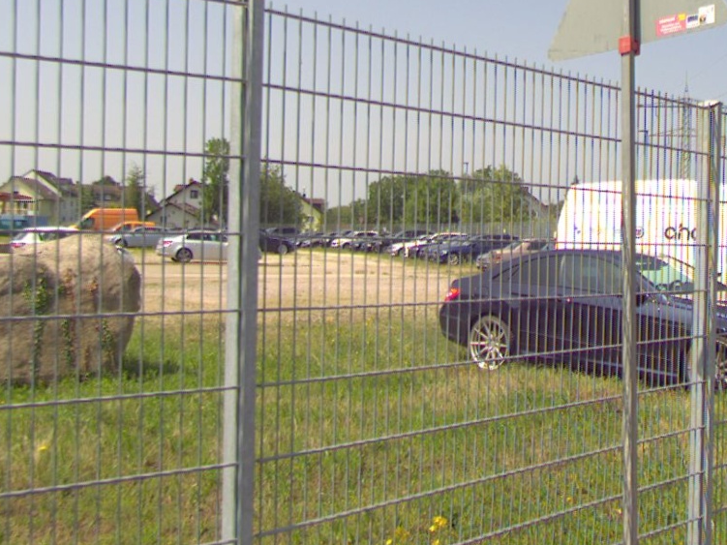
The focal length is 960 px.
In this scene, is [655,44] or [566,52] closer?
[655,44]

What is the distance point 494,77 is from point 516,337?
7586mm

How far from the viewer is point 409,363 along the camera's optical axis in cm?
1056

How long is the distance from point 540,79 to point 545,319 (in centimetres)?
715

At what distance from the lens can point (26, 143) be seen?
7.65ft

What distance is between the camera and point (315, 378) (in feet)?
31.5

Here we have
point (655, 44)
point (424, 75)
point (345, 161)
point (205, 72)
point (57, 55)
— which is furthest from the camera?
point (655, 44)

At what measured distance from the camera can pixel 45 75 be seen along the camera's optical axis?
2.37m

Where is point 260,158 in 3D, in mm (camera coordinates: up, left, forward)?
(301, 273, 2648)

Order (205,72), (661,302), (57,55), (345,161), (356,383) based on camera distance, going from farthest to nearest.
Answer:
1. (356,383)
2. (661,302)
3. (345,161)
4. (205,72)
5. (57,55)

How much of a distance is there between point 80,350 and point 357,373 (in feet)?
8.81

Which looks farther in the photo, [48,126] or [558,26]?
[558,26]

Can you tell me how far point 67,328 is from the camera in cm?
929

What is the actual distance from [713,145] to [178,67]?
269 centimetres

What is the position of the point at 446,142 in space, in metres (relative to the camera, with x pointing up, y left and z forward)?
(0.41, -0.28, 3.10)

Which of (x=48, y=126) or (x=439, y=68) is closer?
(x=48, y=126)

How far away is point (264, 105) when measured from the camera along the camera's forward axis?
8.63 feet

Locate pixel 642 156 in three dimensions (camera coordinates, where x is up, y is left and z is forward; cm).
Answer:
(45, -114, 381)

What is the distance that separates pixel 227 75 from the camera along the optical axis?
2.62m

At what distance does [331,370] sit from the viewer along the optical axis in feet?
31.8

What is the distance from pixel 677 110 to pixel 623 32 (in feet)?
1.77

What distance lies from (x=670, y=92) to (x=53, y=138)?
2612 mm

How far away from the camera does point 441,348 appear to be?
12.6 metres
